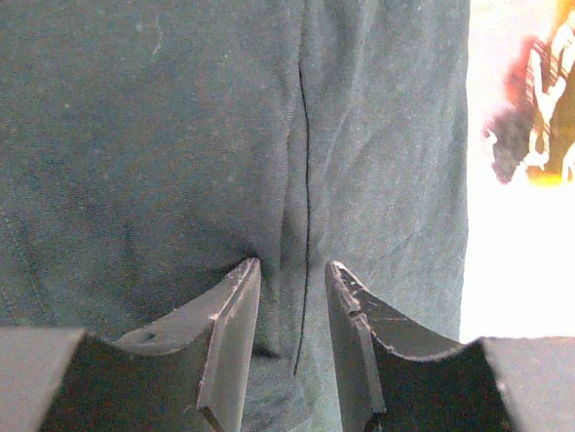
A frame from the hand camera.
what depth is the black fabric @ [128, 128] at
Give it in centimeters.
approx. 12 cm

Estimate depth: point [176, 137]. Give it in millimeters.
approx. 126 mm

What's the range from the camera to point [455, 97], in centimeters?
approx. 18 cm

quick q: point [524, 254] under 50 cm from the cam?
yes

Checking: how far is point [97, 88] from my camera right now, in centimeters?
approx. 11 cm

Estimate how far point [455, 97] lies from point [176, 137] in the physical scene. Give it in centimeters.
approx. 13 cm

